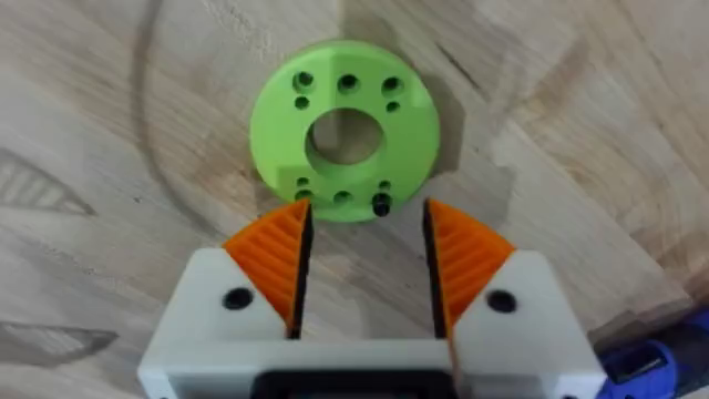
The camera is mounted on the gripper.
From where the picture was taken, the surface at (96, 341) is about eleven inches away.
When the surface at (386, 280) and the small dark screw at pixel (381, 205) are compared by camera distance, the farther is the surface at (386, 280).
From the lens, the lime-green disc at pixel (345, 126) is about eight inches away.
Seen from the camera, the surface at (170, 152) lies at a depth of eight inches.
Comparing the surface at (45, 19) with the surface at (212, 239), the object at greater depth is the surface at (212, 239).
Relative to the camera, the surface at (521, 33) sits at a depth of seven inches.
